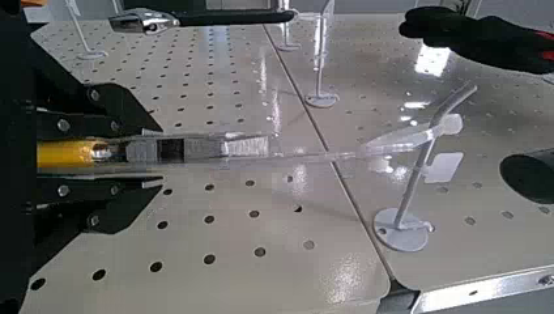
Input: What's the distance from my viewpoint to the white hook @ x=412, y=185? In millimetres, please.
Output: 147
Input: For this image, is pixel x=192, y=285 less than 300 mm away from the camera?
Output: Yes
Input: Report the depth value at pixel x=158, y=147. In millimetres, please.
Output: 102
